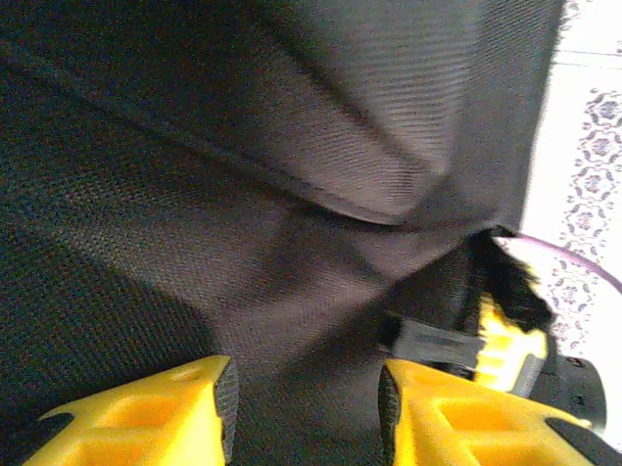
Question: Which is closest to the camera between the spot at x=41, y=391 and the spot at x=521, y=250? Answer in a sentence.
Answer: It's the spot at x=41, y=391.

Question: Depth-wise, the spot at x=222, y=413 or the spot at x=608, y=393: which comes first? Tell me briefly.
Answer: Going with the spot at x=222, y=413.

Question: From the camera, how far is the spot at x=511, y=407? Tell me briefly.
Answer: Approximately 67 mm.

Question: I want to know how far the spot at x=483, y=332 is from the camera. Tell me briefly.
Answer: Close to 128 mm.

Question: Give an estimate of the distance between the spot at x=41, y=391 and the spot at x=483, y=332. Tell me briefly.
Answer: About 122 mm.

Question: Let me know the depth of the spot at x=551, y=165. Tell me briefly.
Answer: About 624 mm.

